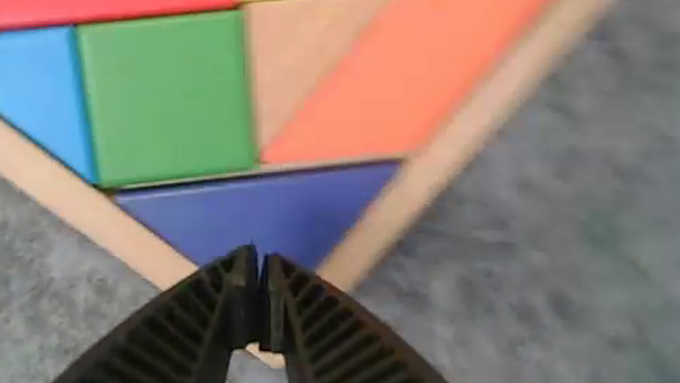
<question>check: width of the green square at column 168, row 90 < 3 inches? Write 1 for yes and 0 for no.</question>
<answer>1</answer>
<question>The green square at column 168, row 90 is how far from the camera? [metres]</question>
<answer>0.141</answer>
